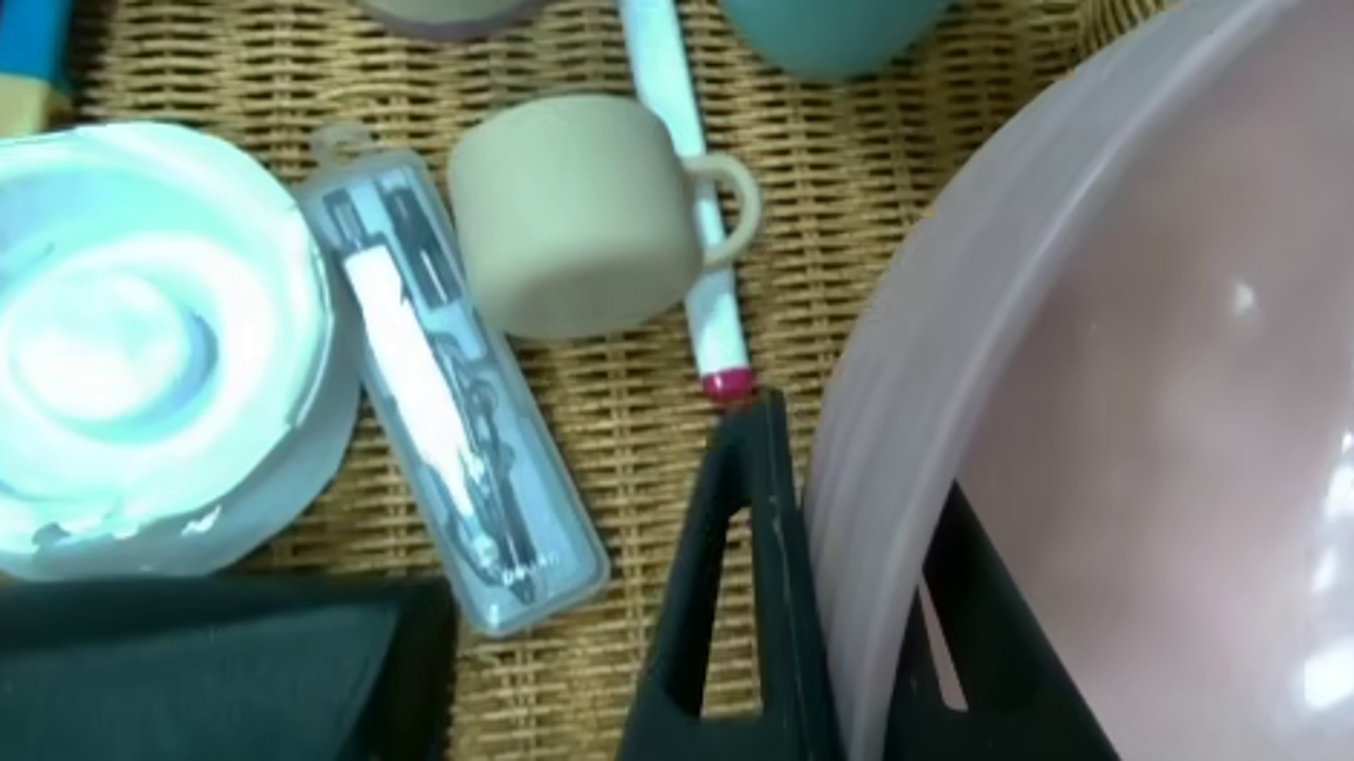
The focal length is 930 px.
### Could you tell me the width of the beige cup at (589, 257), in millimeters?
75 mm

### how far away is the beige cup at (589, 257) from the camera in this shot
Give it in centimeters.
21.0 cm

